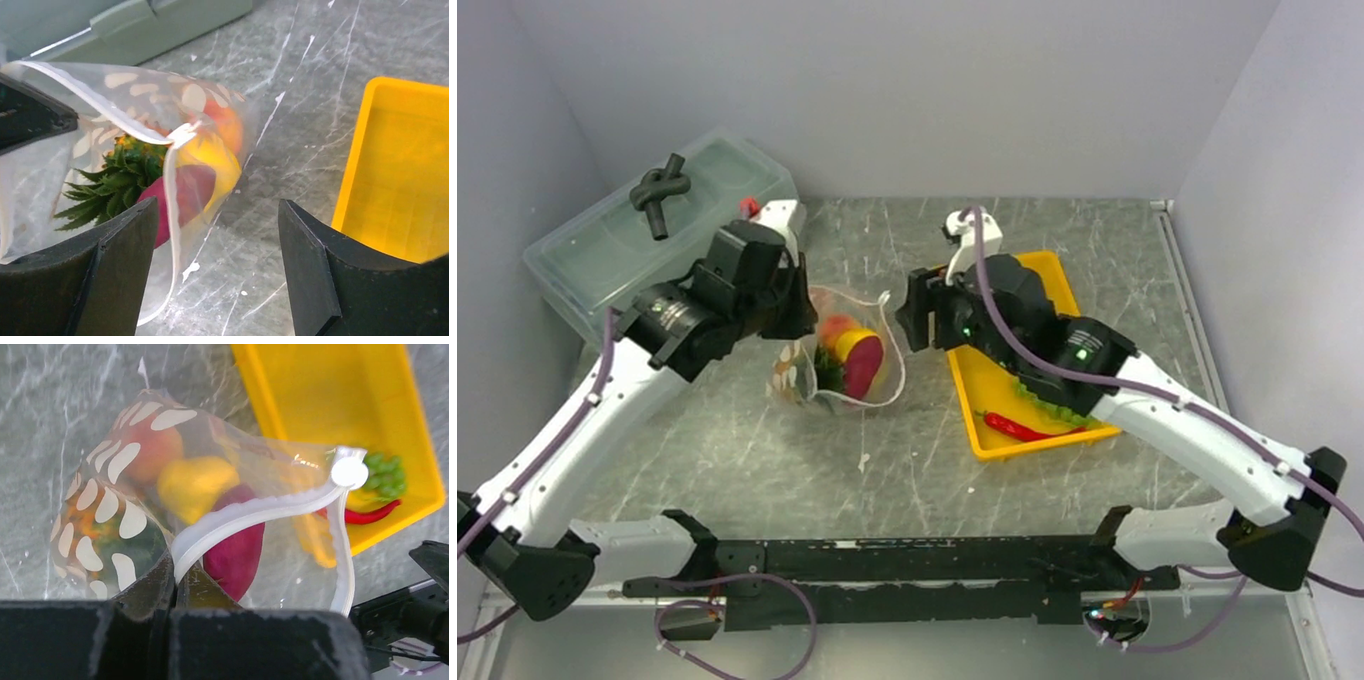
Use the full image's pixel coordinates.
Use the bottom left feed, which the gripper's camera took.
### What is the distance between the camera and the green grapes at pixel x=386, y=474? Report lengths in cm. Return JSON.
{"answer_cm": 49.4}

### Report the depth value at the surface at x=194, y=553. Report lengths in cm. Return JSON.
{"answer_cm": 11.5}

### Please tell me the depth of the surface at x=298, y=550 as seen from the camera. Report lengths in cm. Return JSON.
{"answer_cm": 48.8}

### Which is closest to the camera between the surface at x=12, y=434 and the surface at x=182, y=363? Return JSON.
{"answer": "surface at x=12, y=434"}

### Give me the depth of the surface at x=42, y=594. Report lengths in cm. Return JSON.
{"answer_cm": 35.7}

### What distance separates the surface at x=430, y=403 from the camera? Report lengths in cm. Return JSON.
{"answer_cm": 57.7}

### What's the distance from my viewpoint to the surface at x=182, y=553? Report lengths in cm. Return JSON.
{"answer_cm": 11.5}

